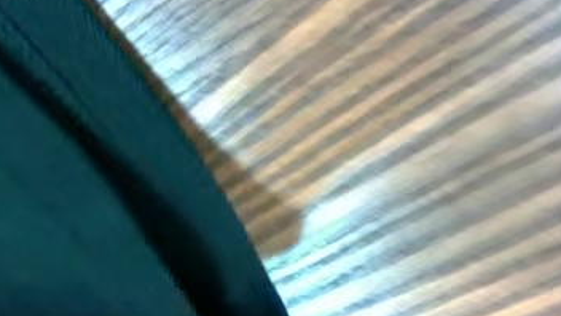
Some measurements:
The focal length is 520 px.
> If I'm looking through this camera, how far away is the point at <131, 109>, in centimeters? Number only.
8.2
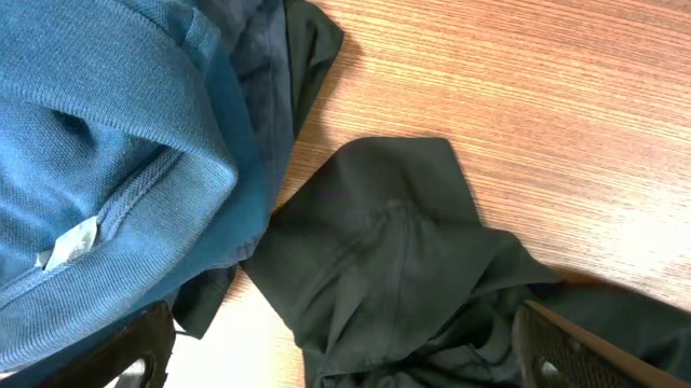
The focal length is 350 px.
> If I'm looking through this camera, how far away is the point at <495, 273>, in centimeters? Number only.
24.4
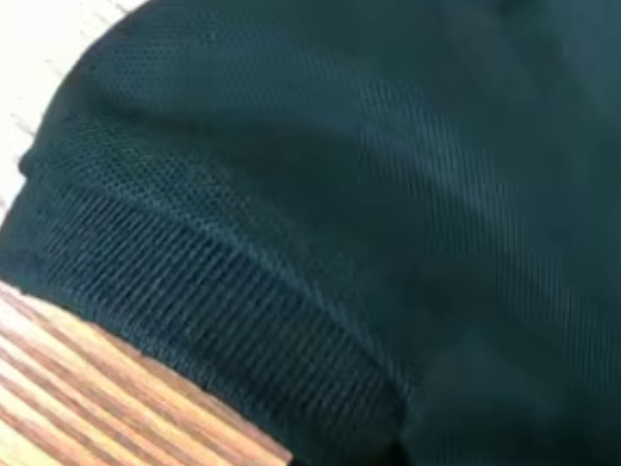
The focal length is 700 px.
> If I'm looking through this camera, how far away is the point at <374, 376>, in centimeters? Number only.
9.0
